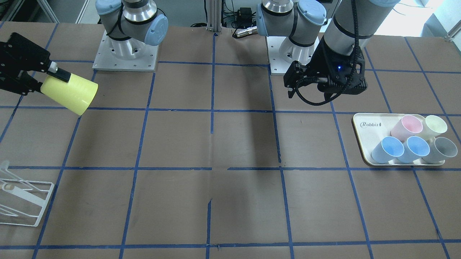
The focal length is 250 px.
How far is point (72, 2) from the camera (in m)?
2.545
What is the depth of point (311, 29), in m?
0.956
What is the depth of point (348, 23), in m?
0.403
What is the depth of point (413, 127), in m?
0.911
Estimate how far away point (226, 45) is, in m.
1.152
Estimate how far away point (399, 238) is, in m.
0.768
